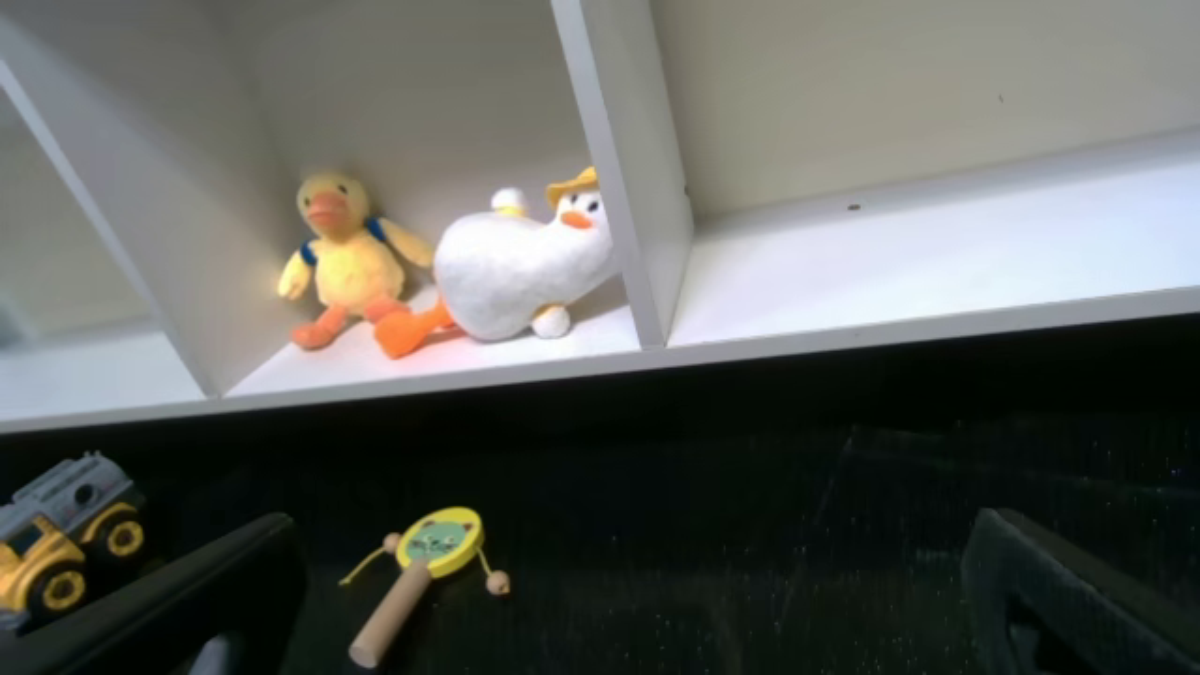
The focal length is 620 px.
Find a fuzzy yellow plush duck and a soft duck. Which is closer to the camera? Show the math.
Fuzzy yellow plush duck: at (351, 263), depth ~ 45.4 cm
Soft duck: at (518, 265), depth ~ 34.2 cm
Comparison: 34.2 < 45.4
Closer to the camera: soft duck
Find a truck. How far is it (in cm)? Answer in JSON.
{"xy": [72, 531], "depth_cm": 40.5}
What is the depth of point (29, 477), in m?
0.62
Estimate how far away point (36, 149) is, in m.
0.59
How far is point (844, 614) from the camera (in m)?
0.26
